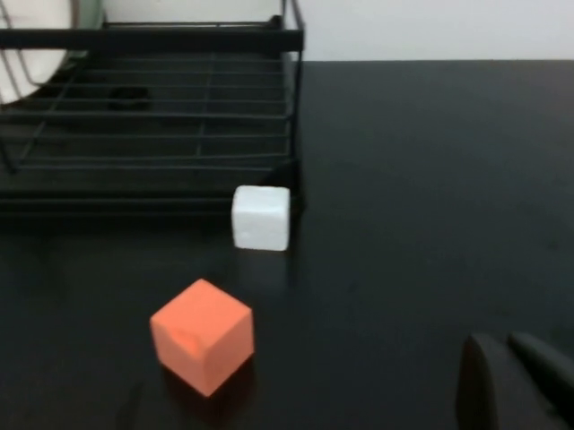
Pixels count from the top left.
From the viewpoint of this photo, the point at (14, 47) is 322 mm away.
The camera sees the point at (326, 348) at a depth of 307 mm.
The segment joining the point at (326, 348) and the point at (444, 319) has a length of 75 mm.
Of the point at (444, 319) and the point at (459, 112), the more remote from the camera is the point at (459, 112).
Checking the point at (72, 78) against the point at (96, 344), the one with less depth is the point at (96, 344).
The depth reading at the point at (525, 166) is 452 mm.
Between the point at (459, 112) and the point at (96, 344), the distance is 390 mm.
